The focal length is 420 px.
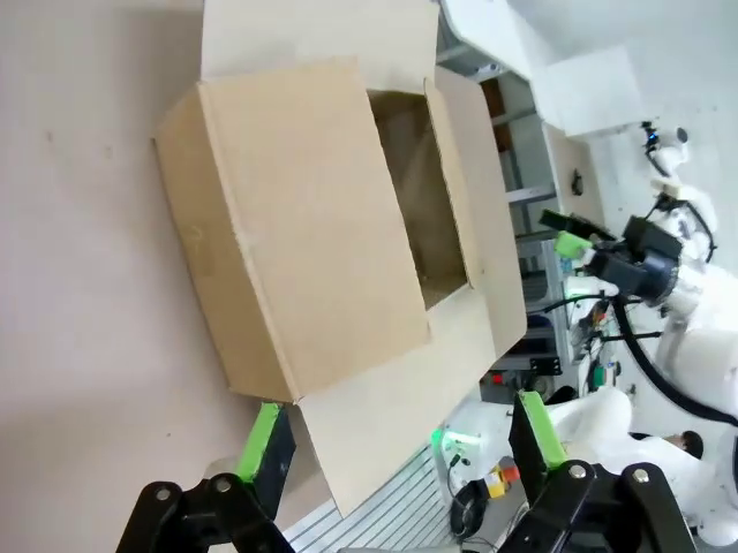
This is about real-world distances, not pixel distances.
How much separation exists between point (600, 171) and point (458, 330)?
9.168 feet

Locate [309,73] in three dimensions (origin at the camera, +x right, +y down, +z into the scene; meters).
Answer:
(-0.045, -0.160, 0.289)

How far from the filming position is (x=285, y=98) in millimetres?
285

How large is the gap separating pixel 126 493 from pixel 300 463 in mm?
197

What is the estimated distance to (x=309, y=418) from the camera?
1.064 feet

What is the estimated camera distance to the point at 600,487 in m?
0.086

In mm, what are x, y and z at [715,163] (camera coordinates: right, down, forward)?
(2429, -840, 2113)

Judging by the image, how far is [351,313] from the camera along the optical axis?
32.0 cm

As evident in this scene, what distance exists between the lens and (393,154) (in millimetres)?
578

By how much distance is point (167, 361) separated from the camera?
0.331m

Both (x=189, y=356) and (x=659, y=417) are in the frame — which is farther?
(x=659, y=417)

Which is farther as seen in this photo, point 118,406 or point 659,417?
point 659,417

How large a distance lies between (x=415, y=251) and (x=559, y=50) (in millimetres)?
2599

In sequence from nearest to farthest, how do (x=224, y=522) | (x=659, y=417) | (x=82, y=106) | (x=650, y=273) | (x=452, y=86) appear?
(x=224, y=522)
(x=82, y=106)
(x=650, y=273)
(x=452, y=86)
(x=659, y=417)

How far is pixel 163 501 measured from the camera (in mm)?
91

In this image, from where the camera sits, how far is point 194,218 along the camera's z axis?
1.046 feet

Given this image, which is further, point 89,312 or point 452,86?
point 452,86

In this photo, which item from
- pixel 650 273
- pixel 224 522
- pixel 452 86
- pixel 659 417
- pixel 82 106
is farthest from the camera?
pixel 659 417

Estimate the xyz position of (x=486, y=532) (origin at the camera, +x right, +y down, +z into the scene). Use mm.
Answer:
(292, 623, 885)

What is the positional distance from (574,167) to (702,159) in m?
1.360

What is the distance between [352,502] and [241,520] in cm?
30.6

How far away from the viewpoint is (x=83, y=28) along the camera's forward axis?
27.1 cm

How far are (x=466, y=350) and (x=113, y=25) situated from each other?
21.53 inches
